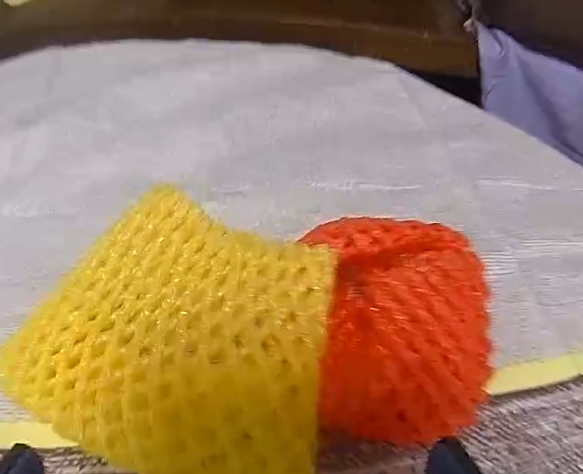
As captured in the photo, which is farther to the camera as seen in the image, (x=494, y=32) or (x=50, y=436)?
(x=494, y=32)

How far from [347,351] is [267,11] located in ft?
1.335

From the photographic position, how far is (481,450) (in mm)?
158

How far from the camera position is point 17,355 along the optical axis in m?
0.140

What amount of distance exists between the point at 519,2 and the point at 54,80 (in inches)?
16.23

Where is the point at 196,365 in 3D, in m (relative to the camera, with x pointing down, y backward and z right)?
(0.033, -0.131, -0.025)

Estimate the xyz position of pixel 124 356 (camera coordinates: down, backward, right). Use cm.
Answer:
(3.2, -13.3, -4.5)

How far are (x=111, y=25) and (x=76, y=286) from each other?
1.318ft

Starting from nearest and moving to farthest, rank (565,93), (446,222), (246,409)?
(246,409), (446,222), (565,93)

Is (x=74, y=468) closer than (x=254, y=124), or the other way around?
(x=74, y=468)

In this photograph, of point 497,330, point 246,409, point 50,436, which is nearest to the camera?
point 246,409

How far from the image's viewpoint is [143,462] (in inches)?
4.98

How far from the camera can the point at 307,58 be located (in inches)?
14.54

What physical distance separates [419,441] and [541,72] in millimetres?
422

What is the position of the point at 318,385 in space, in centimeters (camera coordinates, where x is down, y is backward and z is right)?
(3.8, -13.1, 0.7)

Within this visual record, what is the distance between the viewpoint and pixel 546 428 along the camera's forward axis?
0.166 metres

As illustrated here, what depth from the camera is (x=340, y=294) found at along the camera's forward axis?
0.505 ft

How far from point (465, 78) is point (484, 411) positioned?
381mm

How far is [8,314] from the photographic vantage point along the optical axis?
0.597 ft

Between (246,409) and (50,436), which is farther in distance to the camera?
(50,436)

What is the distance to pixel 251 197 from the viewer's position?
9.60 inches

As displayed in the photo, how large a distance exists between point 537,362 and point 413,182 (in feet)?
0.376

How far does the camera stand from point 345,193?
25.3 cm
